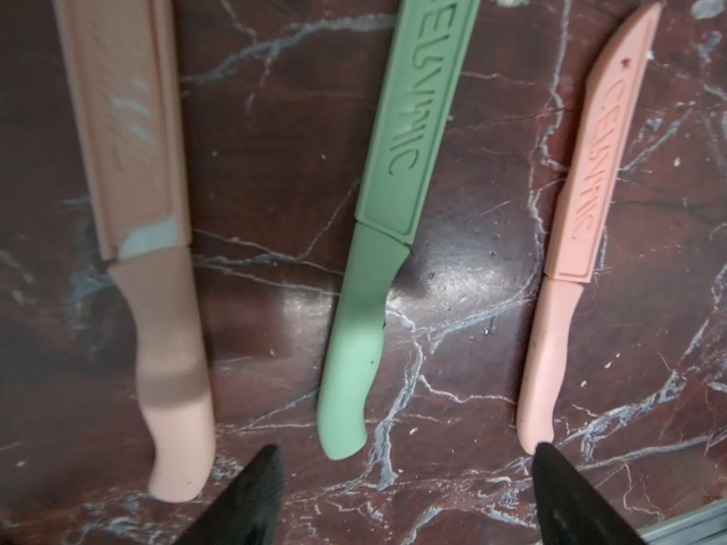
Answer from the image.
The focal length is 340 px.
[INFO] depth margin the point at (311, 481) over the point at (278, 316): 0.03 m
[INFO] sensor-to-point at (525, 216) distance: 0.12 m
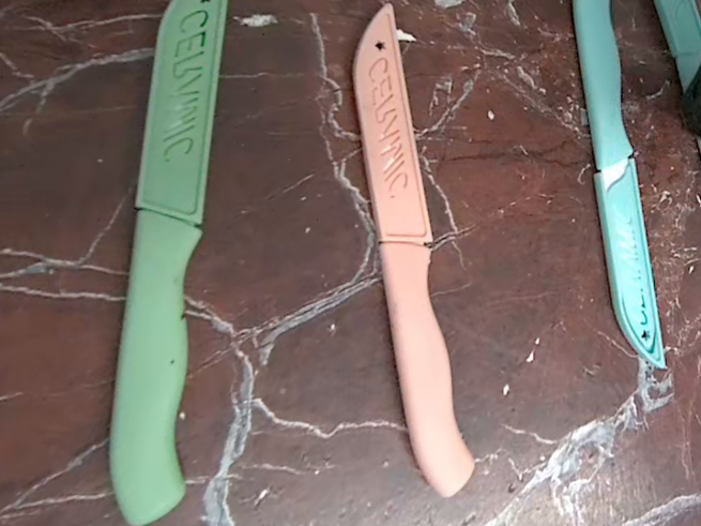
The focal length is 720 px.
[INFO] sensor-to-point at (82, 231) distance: 0.26 m
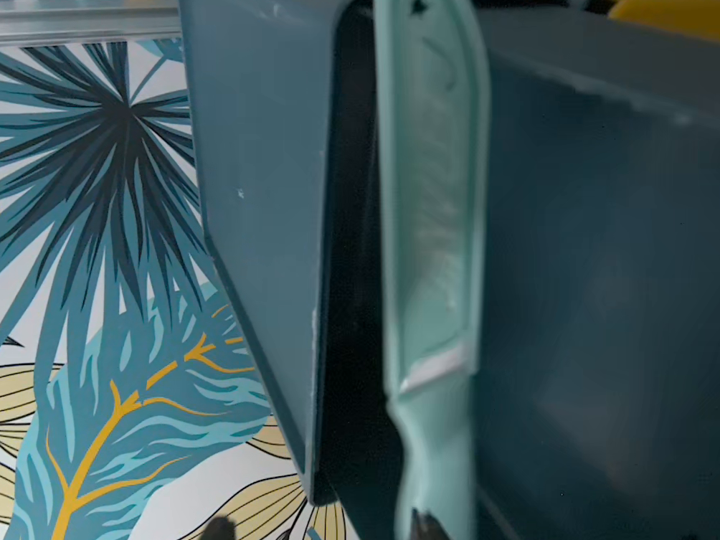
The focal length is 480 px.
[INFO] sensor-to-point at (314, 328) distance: 0.16 m
